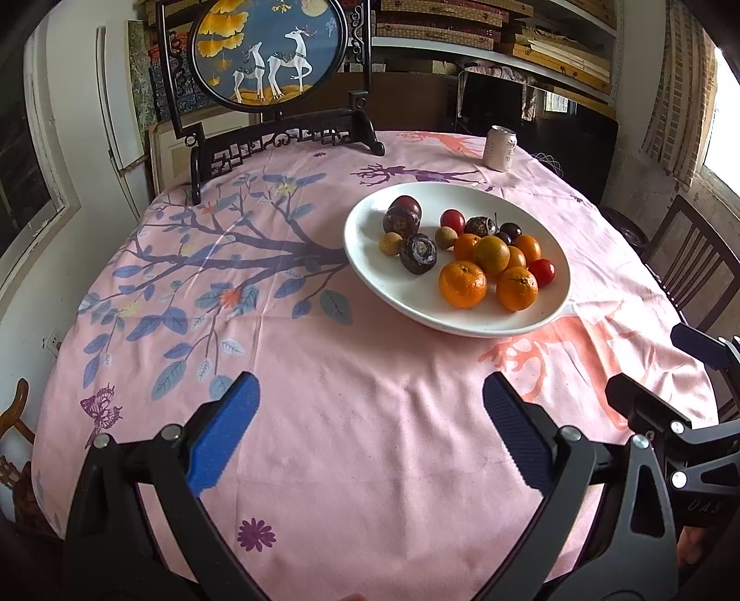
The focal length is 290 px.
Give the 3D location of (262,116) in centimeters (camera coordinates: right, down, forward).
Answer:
(-47.0, -77.1, 100.5)

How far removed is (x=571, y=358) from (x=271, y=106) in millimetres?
606

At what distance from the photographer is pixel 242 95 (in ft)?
1.277

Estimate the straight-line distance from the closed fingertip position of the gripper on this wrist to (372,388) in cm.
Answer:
8.7

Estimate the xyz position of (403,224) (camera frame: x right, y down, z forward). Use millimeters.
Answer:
(36, -74, 298)

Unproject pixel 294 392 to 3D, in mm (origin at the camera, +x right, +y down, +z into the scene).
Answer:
(-58, 76, 204)

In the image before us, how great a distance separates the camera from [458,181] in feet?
1.464

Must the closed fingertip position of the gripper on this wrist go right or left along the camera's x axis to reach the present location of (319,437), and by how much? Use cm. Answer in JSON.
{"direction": "left", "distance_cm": 3.5}

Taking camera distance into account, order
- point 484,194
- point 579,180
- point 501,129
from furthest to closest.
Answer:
1. point 579,180
2. point 501,129
3. point 484,194

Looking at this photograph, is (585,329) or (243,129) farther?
(243,129)

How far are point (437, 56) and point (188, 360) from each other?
57.80 inches

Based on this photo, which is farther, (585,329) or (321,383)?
(585,329)

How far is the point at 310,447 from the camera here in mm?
175

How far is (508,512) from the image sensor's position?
13.4 centimetres

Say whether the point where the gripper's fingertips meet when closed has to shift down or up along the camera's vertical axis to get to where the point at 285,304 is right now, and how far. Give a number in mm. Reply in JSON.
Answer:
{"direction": "up", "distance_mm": 24}

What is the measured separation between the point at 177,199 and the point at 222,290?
12.42 inches

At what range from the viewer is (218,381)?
20.4cm

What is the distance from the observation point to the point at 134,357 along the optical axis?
0.689ft

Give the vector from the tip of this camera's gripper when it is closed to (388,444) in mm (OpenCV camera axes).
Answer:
(13, 70, 48)

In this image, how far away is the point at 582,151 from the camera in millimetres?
1060

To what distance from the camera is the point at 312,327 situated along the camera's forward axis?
247mm

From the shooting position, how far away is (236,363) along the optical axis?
21.7cm

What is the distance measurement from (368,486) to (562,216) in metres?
0.484

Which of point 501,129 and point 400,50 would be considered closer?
point 501,129

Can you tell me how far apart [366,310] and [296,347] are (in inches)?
2.86

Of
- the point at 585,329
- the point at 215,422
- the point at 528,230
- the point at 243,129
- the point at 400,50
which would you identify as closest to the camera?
the point at 215,422

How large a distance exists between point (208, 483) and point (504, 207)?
41.2 centimetres
